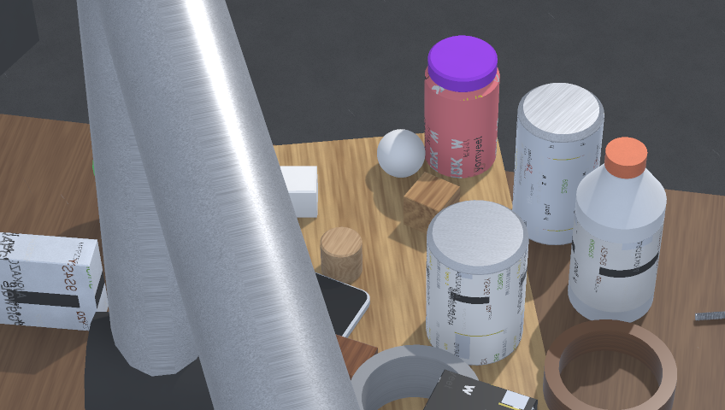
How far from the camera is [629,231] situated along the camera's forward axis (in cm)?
137.8

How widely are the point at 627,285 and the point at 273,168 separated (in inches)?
20.10

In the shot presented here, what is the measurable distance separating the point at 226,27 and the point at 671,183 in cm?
183.1

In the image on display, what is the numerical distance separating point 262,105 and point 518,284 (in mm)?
1569

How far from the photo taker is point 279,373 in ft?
2.980

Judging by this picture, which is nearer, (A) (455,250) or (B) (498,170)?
(A) (455,250)

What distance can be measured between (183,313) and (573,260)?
13.94 inches

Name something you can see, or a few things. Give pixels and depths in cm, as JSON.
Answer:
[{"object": "ball", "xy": [401, 153], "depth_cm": 154.0}]

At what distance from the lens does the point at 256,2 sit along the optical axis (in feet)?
10.111

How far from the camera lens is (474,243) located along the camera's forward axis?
136.3cm

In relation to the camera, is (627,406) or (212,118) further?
(627,406)

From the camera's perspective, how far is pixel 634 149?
53.82 inches

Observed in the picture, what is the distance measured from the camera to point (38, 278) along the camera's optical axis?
4.657ft

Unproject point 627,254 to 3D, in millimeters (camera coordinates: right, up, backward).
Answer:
(195, -36, -1395)

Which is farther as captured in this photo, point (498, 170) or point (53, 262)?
point (498, 170)

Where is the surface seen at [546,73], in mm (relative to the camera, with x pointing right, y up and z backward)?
(287, 204, -2948)

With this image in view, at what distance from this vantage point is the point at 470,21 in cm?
303.9

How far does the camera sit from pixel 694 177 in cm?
278.3
